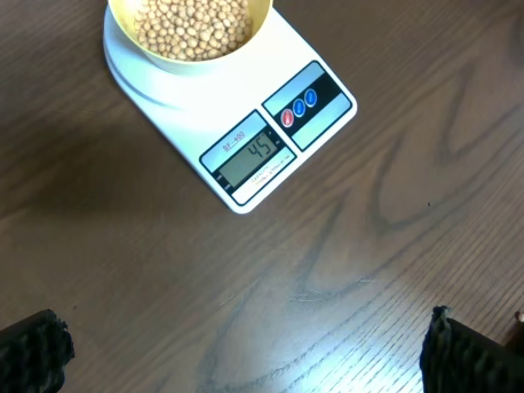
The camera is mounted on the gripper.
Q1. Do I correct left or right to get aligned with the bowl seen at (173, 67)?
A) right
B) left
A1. B)

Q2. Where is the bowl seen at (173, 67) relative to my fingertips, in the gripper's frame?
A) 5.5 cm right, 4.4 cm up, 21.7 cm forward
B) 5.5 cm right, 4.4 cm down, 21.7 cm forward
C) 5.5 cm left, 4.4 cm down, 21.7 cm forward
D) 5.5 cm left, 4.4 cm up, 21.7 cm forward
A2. D)

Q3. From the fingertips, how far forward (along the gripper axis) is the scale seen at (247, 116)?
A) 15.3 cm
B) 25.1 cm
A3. B)

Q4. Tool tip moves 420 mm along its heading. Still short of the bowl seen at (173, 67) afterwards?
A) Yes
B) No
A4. B)

